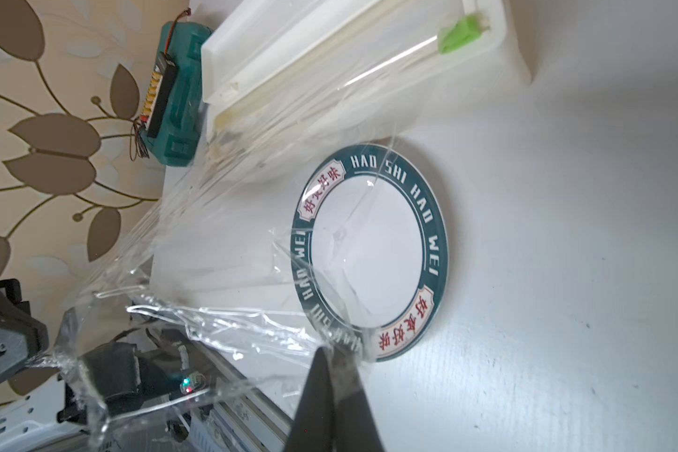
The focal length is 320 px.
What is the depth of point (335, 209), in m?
0.322
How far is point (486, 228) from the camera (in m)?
0.226
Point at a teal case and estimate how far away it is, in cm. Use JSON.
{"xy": [173, 146], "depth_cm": 58.8}
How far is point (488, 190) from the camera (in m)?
0.228
